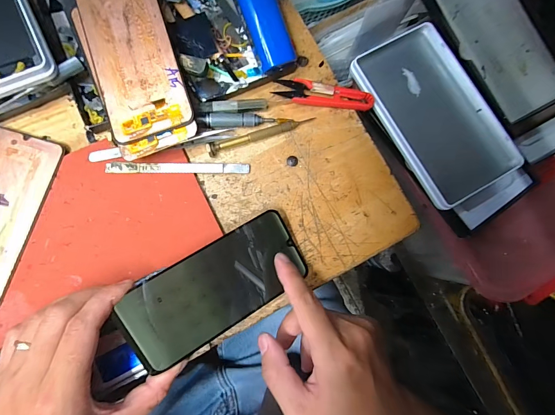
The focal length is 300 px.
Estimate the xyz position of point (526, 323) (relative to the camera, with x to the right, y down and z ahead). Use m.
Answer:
(0.311, 0.145, 0.376)

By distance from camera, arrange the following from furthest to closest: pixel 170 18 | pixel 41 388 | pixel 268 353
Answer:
1. pixel 170 18
2. pixel 268 353
3. pixel 41 388

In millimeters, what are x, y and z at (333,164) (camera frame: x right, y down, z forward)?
(54, -42, 294)

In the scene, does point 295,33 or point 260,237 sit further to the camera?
point 295,33

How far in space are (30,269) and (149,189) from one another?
0.389 ft

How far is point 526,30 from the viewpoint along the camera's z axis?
1.019 feet

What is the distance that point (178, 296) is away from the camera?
244 mm

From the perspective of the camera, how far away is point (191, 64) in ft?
0.883

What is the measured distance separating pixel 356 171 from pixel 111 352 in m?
0.265

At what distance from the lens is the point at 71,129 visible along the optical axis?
0.926 feet

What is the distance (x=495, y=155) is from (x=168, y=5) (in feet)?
1.146

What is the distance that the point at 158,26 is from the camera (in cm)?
26.2

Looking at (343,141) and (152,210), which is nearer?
(152,210)

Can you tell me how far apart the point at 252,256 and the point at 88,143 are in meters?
0.187

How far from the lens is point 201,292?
250 millimetres

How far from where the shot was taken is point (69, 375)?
0.190m

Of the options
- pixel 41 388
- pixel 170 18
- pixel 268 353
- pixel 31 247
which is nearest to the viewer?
pixel 41 388

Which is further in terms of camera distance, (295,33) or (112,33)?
(295,33)

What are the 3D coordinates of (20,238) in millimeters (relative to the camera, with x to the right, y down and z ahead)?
(-221, 27, 260)

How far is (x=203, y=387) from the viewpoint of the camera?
1.344 feet

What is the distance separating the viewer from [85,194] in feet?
0.886

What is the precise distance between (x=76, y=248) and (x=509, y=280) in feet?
1.383

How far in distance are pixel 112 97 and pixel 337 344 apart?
0.269 metres
